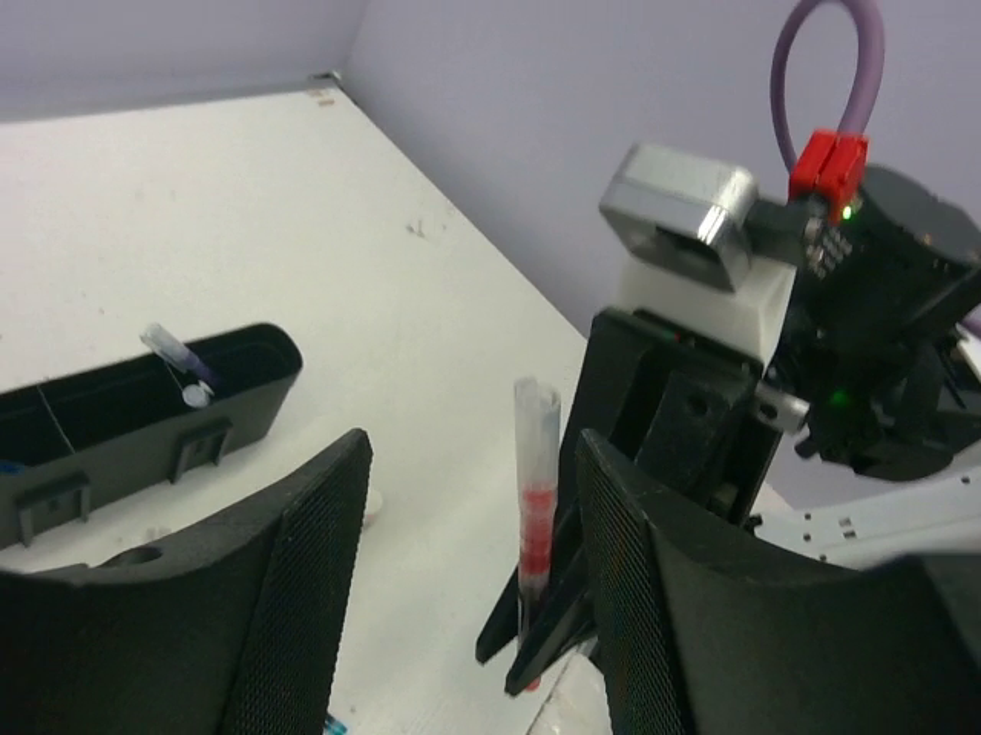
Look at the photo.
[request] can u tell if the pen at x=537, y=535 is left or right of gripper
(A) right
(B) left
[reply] (A) right
